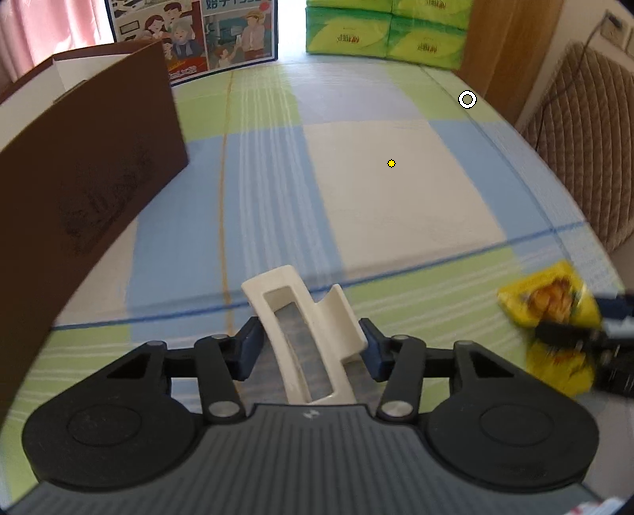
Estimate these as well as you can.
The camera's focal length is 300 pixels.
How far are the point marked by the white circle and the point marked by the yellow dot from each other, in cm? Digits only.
23.4
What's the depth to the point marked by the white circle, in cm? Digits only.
34.7
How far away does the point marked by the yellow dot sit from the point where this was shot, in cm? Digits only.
25.0
